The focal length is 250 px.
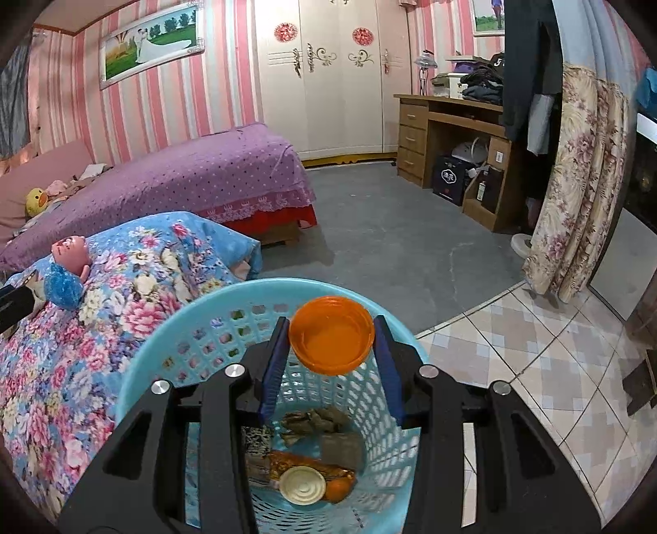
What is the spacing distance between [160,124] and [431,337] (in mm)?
3153

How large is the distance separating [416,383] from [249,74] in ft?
10.144

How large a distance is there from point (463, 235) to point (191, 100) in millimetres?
2904

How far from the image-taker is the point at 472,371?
0.636 metres

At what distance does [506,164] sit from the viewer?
105.4 centimetres

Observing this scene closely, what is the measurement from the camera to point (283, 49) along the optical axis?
5.433 ft

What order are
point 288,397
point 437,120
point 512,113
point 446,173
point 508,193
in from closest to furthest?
1. point 288,397
2. point 512,113
3. point 508,193
4. point 437,120
5. point 446,173

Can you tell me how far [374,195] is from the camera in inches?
68.63

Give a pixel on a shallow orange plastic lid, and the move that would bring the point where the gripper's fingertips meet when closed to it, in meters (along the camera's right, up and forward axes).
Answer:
(331,344), offset (0.000, -0.003, -0.012)

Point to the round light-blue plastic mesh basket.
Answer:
(173,329)

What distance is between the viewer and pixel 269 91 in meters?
1.861

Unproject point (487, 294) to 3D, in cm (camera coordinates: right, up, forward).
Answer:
(65.5, -13.7, 88.9)

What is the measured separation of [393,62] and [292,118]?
4.137 feet

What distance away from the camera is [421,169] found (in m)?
1.814

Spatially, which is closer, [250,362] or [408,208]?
[250,362]

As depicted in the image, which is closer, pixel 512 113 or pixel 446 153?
pixel 512 113

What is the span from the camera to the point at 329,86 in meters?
1.985

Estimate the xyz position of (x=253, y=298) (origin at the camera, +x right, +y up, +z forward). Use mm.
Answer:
(-75, -38, 249)

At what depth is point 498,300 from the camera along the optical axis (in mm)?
853
